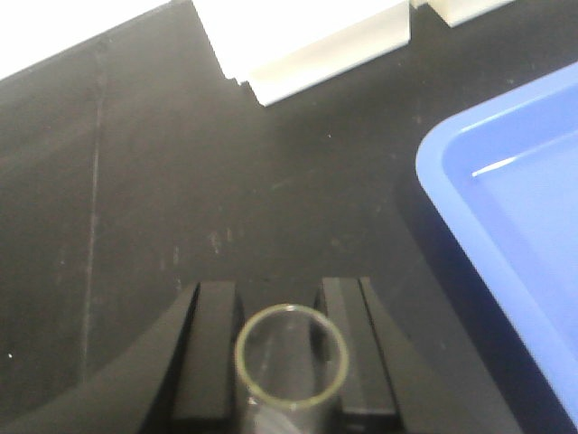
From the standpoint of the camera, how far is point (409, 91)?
0.33 m

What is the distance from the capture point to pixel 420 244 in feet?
0.84

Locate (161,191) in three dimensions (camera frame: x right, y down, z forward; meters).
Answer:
(-0.095, -0.006, 0.359)

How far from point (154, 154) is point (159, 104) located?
0.07 m

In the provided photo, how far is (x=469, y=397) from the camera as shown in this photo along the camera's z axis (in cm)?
20.3

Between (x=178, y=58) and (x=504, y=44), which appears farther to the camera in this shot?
(x=178, y=58)

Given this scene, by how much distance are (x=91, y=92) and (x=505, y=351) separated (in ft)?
1.52

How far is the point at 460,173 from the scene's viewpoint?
0.26 m

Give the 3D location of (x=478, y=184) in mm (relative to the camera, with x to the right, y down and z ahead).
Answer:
(116, -8, 260)

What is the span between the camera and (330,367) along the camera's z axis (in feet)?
0.28

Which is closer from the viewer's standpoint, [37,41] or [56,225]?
[56,225]

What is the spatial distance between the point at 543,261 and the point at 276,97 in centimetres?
21.9

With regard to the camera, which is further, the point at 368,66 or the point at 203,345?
the point at 368,66

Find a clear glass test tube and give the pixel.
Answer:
(291, 355)

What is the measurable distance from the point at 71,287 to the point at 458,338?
0.26 meters

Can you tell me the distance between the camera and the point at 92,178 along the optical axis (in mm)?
400

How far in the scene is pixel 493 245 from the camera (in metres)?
0.21

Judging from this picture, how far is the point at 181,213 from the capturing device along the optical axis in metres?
0.34
